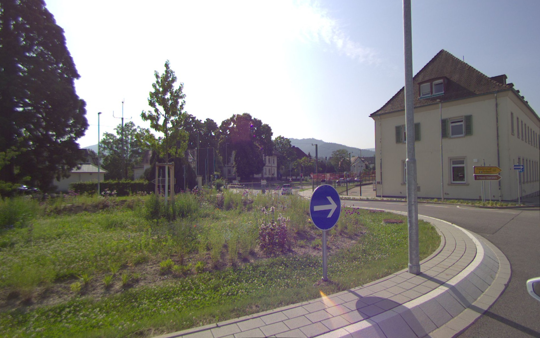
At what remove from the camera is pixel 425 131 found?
2664 cm

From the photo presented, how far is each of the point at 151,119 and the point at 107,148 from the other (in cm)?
8062

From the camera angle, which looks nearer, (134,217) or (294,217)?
(294,217)

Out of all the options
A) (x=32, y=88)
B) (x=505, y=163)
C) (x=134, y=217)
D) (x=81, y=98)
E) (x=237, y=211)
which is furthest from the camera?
(x=81, y=98)

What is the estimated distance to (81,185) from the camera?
32330mm

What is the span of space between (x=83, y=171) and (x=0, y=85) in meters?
24.6

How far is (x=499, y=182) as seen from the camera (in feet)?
73.9

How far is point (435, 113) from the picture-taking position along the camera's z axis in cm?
2602

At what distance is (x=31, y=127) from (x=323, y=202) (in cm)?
3563

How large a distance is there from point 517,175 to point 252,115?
198 feet

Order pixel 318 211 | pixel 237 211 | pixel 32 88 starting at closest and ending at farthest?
pixel 318 211, pixel 237 211, pixel 32 88

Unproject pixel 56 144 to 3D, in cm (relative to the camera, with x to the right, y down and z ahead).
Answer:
(-2455, -294, 3157)

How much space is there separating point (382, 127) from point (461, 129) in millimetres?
7356

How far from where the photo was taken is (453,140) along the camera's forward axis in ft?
81.8

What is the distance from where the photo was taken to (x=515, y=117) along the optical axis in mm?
26280

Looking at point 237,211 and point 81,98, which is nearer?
point 237,211

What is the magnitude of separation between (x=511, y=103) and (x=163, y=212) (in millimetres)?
29909

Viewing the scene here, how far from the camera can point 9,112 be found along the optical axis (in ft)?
88.2

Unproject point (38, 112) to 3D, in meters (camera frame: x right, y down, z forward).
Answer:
(-27.22, -6.48, 32.21)

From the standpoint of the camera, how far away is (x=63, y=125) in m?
32.2

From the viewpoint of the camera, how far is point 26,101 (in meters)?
29.6

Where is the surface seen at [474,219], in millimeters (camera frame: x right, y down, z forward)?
(7049, 1623, 9636)

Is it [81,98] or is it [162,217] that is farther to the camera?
[81,98]
